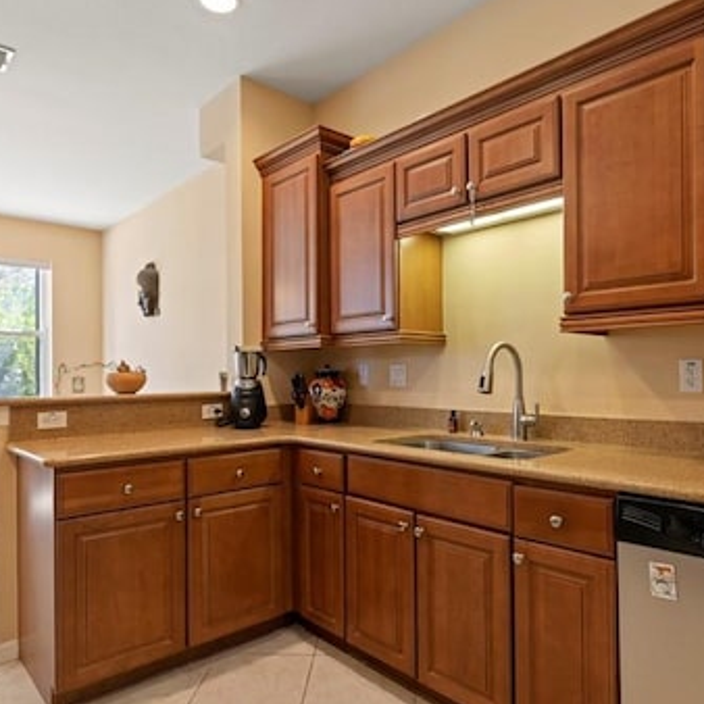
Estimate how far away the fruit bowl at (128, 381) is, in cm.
296.3
